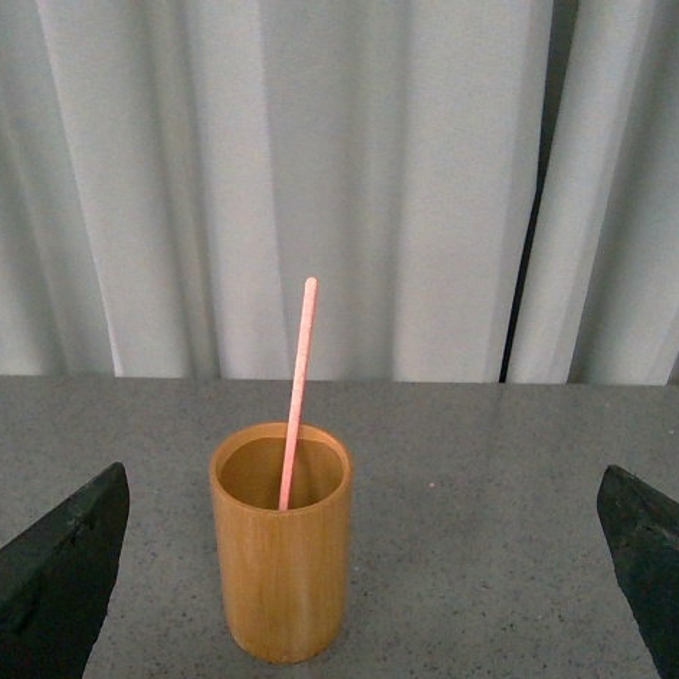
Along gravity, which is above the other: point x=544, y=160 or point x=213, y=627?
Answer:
point x=544, y=160
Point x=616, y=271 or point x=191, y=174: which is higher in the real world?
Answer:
point x=191, y=174
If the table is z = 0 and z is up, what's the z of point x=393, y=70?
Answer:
around 0.319 metres
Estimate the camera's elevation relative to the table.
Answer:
around 0.343 metres
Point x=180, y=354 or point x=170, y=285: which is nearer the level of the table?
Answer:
point x=180, y=354
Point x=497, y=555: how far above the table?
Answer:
around 0.000 metres
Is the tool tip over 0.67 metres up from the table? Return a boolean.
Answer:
false
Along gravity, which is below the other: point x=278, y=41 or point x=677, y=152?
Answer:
point x=677, y=152
